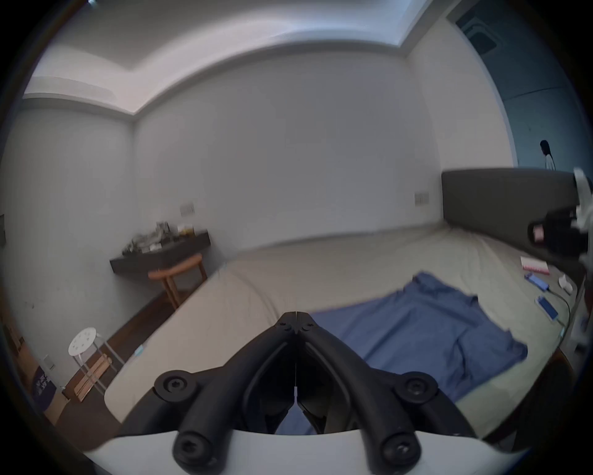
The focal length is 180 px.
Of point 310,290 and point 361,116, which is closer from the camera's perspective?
point 310,290

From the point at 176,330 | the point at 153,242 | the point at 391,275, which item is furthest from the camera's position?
the point at 153,242

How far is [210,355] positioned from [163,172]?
1.829m

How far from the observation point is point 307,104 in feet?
3.958

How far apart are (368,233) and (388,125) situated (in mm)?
989

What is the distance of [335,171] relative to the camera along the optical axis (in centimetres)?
134.2

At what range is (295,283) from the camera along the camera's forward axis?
2.695ft

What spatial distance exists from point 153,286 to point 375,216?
2.539 metres

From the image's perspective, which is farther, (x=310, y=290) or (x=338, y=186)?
(x=338, y=186)

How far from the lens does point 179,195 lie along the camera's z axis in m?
1.465

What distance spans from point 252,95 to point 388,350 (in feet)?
6.235

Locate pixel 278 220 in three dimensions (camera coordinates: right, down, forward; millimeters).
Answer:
(-157, -148, 1476)

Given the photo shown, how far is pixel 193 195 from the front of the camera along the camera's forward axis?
145.9cm

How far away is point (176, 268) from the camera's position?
0.984 meters

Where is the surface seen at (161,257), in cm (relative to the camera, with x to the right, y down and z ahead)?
(-93.1, 13.2, 96.6)

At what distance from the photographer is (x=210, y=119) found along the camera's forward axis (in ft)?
4.162

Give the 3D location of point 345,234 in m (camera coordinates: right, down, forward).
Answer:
(0.417, -0.031, 1.463)

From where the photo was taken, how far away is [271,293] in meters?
0.769

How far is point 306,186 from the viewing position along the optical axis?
1.388 metres

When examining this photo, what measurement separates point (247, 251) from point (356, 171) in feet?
3.773

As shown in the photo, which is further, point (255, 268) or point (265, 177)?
point (265, 177)

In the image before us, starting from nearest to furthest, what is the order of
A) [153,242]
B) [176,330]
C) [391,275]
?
[176,330]
[391,275]
[153,242]

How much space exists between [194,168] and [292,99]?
3.577 ft
